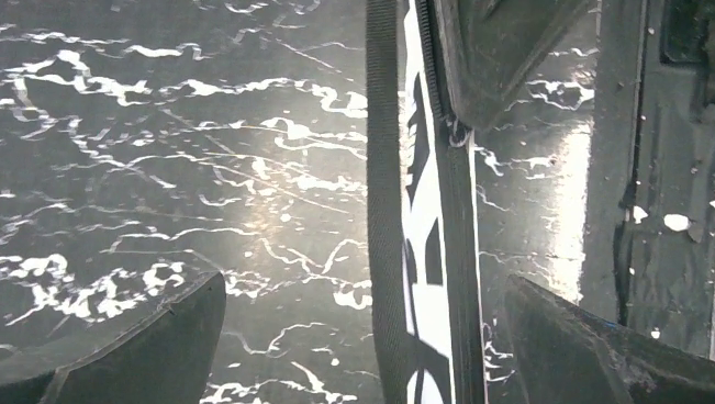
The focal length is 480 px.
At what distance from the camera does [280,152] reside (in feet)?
1.471

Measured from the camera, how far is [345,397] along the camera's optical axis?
0.407 meters

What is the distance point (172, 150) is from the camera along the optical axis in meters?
0.472

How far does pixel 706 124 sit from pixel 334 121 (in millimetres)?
309

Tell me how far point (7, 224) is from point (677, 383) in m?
0.602

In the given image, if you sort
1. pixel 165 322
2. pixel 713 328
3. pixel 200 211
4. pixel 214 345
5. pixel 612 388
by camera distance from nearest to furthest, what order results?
pixel 612 388, pixel 165 322, pixel 214 345, pixel 713 328, pixel 200 211

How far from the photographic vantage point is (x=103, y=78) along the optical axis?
500 millimetres

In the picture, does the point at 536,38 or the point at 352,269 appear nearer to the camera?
the point at 536,38

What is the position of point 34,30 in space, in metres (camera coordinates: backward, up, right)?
(-0.526, 0.184, -0.347)

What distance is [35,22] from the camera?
0.527 meters

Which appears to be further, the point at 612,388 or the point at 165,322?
the point at 165,322

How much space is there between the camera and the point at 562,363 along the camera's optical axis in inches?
4.03

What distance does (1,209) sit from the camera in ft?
1.661

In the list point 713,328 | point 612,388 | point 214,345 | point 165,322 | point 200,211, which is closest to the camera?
point 612,388

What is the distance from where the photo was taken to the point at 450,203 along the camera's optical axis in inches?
6.74

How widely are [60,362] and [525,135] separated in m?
0.387

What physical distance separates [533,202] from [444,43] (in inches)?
10.72

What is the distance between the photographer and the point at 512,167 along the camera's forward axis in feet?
1.322

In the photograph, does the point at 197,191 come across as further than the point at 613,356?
Yes

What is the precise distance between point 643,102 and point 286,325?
0.360 metres

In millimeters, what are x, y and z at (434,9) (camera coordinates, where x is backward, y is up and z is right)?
(-165, 66, 26)

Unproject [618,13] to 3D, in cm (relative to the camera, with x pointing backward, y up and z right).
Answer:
(-40.3, 15.9, 22.1)

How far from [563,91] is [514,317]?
321mm
